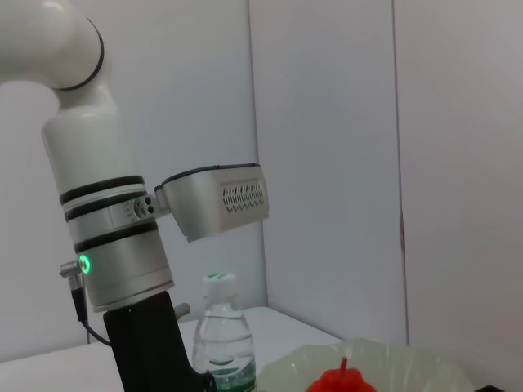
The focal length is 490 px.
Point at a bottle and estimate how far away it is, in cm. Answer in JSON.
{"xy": [224, 343], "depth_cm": 45.2}
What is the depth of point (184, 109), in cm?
92.7
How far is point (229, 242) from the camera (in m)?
0.985
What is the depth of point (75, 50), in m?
0.343
